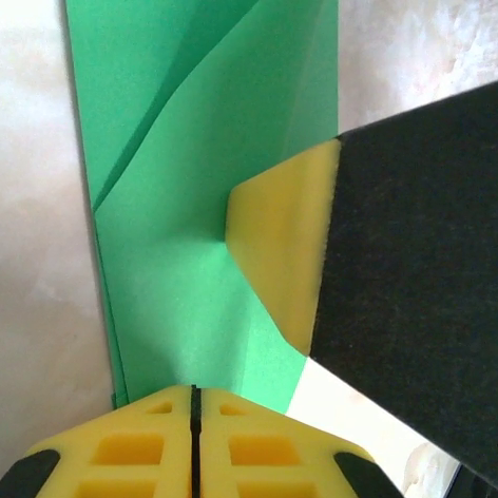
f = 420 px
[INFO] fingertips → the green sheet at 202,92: 2.8 in
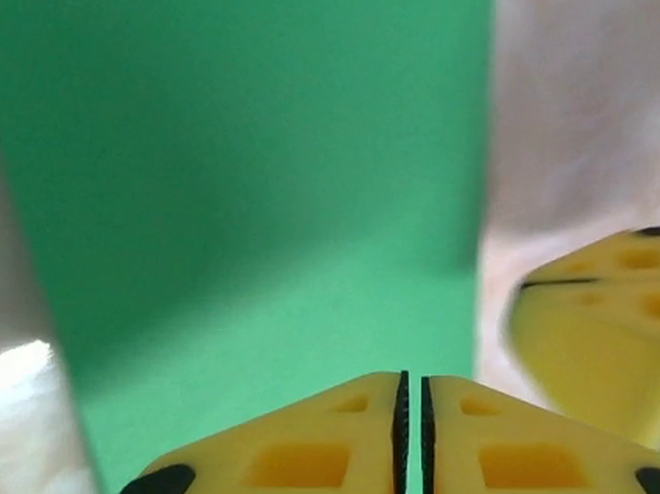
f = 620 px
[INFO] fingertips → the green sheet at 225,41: 2.5 in
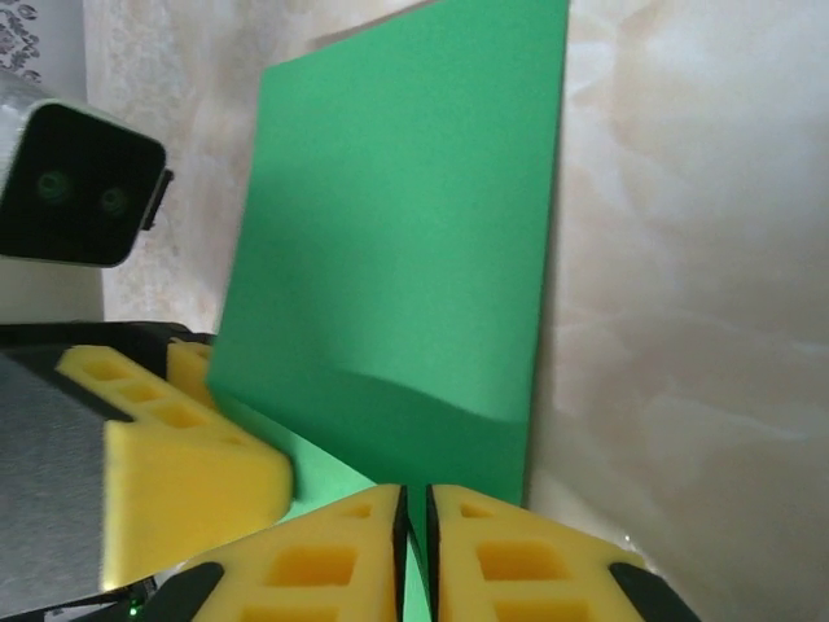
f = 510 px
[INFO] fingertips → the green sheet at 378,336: 1.7 in
